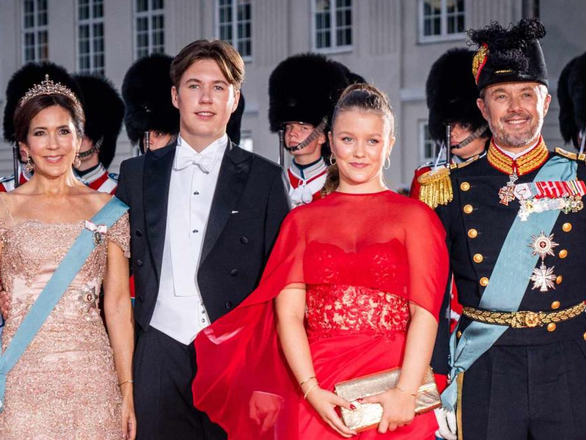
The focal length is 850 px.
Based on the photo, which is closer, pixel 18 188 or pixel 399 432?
pixel 399 432

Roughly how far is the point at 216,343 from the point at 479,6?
1212 centimetres

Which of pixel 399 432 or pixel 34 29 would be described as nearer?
pixel 399 432

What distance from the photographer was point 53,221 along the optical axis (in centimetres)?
315

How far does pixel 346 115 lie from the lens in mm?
2854

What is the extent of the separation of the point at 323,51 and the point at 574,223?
499 inches

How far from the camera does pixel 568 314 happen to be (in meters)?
2.91

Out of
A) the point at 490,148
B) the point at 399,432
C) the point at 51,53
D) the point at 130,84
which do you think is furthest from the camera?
the point at 51,53

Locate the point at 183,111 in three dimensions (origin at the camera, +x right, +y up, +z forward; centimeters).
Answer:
(-42, 42, 330)

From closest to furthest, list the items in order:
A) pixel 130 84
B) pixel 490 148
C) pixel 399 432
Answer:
pixel 399 432 → pixel 490 148 → pixel 130 84

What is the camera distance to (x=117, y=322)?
3.20 m

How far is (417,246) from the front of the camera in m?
2.71

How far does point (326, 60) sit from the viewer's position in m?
6.86

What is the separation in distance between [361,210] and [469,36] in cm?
91

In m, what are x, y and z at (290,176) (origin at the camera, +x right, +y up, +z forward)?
(-0.02, 0.33, 6.47)

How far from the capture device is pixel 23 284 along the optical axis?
10.2 ft

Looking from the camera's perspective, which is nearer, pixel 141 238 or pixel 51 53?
pixel 141 238

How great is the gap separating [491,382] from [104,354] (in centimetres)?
138

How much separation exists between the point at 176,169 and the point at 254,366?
864 millimetres

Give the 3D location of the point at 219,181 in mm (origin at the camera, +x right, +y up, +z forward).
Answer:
(-282, 149, 3258)

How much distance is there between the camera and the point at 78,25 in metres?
18.9

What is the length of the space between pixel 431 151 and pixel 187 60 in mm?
12016

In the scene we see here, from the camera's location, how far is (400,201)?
9.21 ft
